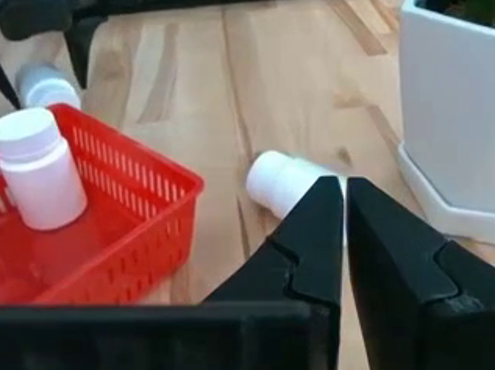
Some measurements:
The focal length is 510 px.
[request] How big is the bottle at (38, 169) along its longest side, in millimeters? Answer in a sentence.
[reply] Measured along its longest side, the bottle at (38, 169) is about 76 mm.
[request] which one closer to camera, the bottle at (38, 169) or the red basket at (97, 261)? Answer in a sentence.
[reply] Out of the bottle at (38, 169) and the red basket at (97, 261), closest to the camera is the red basket.
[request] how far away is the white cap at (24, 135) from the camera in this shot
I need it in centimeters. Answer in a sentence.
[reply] Seen from the camera, the white cap at (24, 135) lies at a depth of 29.2 cm.
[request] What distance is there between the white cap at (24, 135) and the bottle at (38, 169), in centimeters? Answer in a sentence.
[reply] As the crow flies, the white cap at (24, 135) to the bottle at (38, 169) is 2.2 cm.
